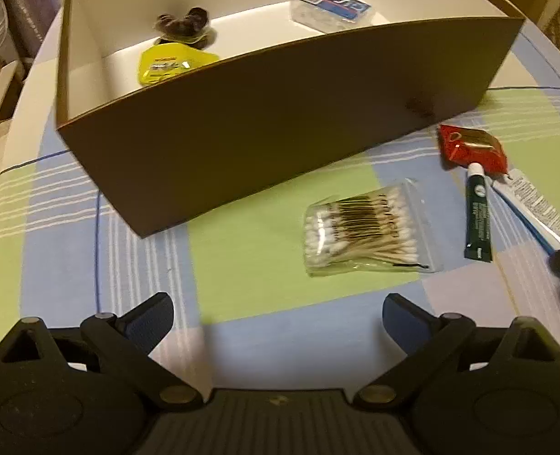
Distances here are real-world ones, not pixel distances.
The distance from pixel (196, 235) to pixel (292, 199) is 72 mm.
The distance from pixel (289, 346) to pixel (155, 246) is 113 mm.
The distance from pixel (71, 233) to pixel (381, 40) is 252 mm.
Looking through the camera, pixel (292, 199) is about 243 mm away.
From the camera's viewpoint, the closer of pixel (289, 346) and pixel (381, 40) is pixel (381, 40).
